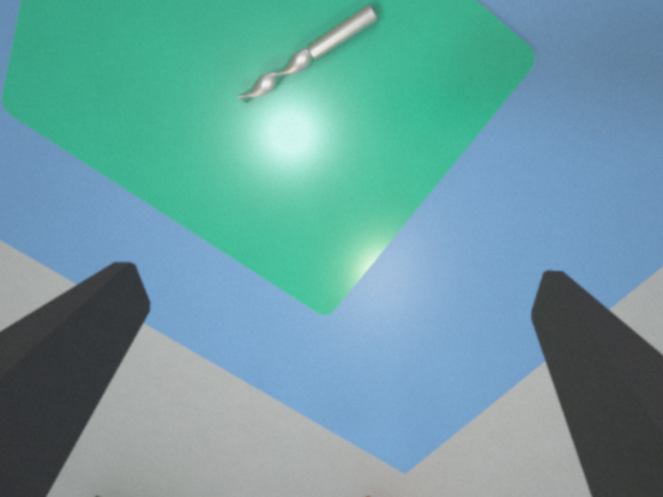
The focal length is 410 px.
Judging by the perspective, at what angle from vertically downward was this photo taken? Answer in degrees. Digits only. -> 28
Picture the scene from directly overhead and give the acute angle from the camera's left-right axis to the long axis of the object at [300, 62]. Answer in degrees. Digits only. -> 31
